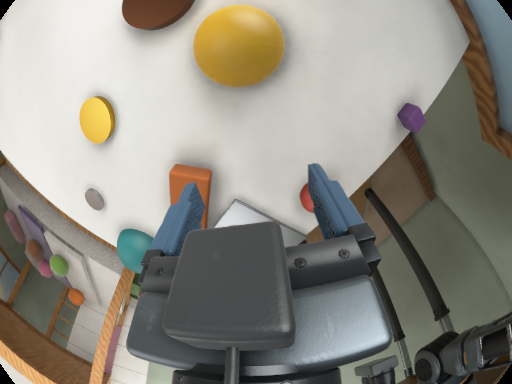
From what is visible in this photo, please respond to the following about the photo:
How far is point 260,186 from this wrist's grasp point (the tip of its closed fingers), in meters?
0.082

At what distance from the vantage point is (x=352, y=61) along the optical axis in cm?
14.8

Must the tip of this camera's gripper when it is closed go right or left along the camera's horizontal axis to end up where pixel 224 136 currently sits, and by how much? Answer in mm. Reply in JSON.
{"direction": "left", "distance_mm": 33}

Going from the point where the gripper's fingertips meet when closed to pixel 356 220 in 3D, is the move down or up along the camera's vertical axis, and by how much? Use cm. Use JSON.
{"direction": "down", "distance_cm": 2.0}

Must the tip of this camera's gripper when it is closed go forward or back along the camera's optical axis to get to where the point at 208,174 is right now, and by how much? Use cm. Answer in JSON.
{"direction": "forward", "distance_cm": 5.2}

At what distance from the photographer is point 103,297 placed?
4.622 feet

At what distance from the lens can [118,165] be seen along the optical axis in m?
0.212

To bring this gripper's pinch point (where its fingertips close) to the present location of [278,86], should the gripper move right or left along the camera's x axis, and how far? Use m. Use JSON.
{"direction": "right", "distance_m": 0.026}

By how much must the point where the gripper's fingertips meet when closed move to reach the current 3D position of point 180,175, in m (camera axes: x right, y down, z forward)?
(-0.083, -0.014, 0.041)

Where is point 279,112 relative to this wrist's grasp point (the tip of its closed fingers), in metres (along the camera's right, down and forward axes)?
(0.028, -0.081, 0.028)

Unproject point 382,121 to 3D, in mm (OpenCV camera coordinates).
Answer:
(161, -90, 187)

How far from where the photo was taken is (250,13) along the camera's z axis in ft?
0.328

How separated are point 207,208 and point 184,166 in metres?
0.063

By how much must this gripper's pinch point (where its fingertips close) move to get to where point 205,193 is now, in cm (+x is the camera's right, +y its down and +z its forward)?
(-5.7, 0.6, 5.6)

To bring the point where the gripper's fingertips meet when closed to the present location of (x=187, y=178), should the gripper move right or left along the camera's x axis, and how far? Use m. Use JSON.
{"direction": "left", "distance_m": 0.075}

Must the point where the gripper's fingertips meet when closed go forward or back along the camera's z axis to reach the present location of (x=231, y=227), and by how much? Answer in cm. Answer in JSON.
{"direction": "back", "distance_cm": 10.2}

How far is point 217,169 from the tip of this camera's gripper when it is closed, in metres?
0.083

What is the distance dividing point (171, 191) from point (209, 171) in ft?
0.176

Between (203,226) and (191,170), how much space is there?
0.082 m

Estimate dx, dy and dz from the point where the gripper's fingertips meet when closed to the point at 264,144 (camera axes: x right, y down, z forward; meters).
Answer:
(0.012, -0.050, 0.049)
